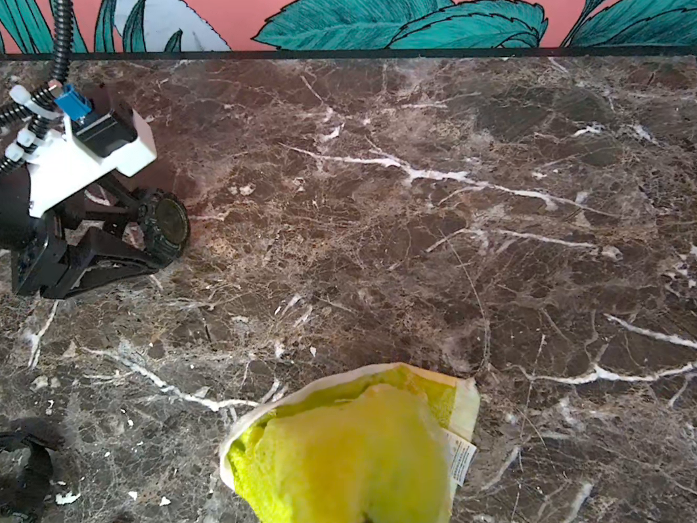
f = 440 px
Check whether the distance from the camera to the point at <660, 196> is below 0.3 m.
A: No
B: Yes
A
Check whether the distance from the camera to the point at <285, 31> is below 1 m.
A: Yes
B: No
A
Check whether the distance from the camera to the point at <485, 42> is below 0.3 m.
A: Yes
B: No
B
